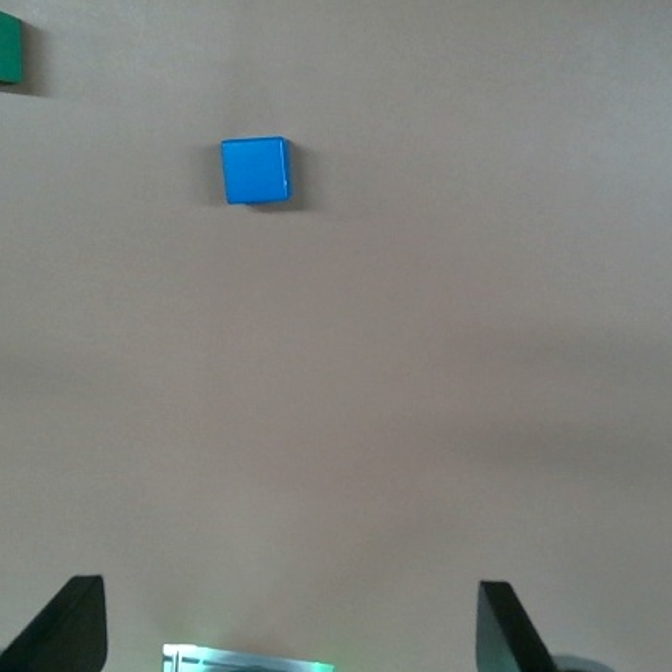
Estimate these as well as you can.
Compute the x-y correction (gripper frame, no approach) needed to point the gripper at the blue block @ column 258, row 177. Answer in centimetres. left: 5.2 centimetres, up: 16.9 centimetres
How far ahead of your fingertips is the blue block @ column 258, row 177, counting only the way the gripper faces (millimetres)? 369 millimetres
